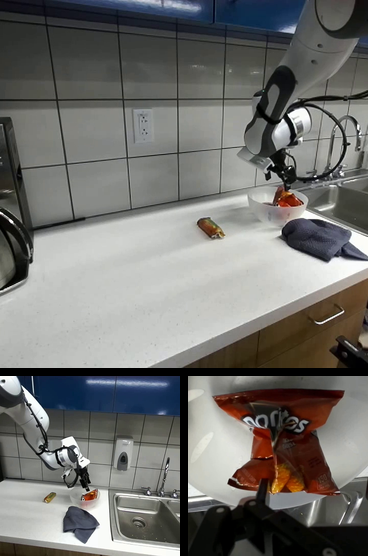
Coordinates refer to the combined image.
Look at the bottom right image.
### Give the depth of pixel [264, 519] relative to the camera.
In camera coordinates, pixel [264, 519] has a depth of 9 cm.

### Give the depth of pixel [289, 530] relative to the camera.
In camera coordinates, pixel [289, 530] has a depth of 8 cm.

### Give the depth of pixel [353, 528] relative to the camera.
In camera coordinates, pixel [353, 528] has a depth of 9 cm.

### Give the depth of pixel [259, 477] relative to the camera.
In camera coordinates, pixel [259, 477] has a depth of 15 cm.

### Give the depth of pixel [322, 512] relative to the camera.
In camera coordinates, pixel [322, 512] has a depth of 52 cm.

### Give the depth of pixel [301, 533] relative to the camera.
In camera coordinates, pixel [301, 533] has a depth of 8 cm.

